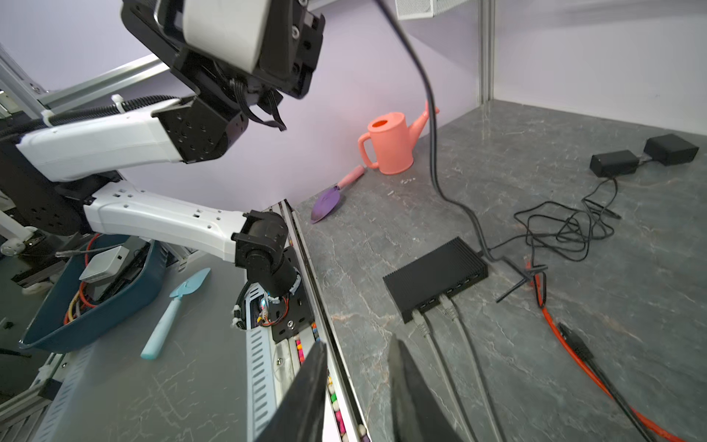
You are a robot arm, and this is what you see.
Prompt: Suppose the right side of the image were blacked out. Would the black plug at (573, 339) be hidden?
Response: yes

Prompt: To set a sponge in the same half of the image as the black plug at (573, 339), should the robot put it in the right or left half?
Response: right

